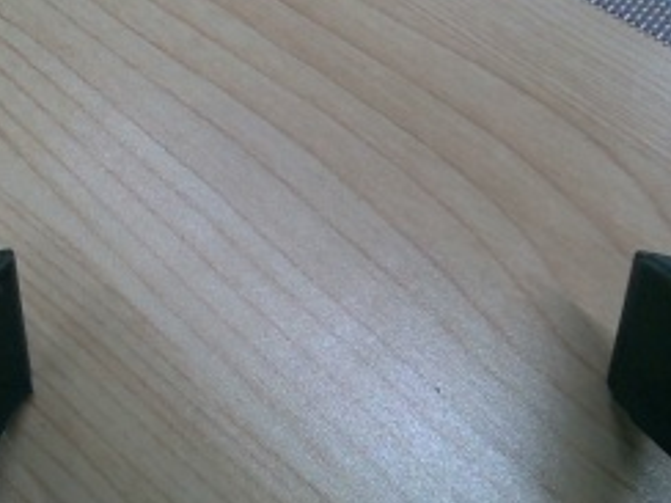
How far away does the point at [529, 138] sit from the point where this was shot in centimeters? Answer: 12.2
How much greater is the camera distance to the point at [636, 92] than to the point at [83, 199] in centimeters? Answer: 2.3
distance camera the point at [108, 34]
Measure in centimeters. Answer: 12.3
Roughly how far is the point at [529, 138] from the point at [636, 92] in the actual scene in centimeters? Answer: 2.7
